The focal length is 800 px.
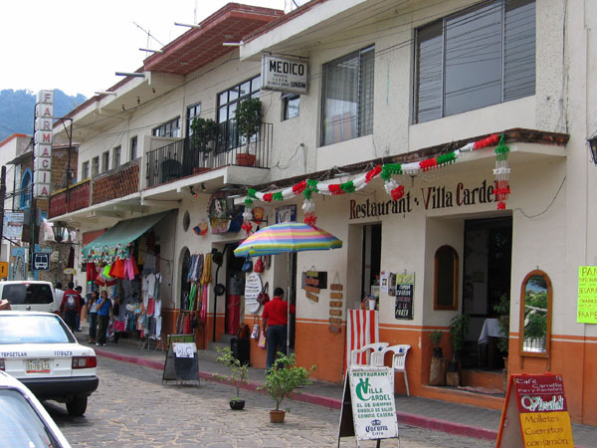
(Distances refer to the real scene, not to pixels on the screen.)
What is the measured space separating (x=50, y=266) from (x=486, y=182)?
85.4 ft

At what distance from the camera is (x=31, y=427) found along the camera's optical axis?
445 cm

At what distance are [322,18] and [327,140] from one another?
8.58ft

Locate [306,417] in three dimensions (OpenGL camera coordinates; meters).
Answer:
(0.12, -2.83, -11.63)

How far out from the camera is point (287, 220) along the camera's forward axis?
17344mm

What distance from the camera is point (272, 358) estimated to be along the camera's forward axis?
15672 mm

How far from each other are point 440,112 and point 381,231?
292cm

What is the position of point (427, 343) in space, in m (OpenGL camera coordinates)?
(2.16, -2.01, -13.35)

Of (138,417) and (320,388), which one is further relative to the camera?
(320,388)

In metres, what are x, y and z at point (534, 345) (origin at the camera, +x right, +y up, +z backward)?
(3.34, -1.72, -11.27)

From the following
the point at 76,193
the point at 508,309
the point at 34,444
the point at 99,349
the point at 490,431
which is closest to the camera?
the point at 34,444

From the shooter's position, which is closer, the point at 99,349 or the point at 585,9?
the point at 585,9

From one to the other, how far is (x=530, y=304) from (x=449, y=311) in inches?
93.7

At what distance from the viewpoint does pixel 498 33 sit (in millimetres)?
12297

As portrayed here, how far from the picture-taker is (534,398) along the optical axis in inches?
299

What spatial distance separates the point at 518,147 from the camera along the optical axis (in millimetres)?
10469

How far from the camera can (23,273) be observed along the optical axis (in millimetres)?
41625

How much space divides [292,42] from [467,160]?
6433 mm

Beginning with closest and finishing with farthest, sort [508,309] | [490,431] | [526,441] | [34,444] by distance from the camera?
[34,444] → [526,441] → [490,431] → [508,309]

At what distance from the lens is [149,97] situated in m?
24.9

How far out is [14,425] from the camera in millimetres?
4426

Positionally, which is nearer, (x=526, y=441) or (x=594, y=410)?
(x=526, y=441)

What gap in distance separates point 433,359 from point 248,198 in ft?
17.8
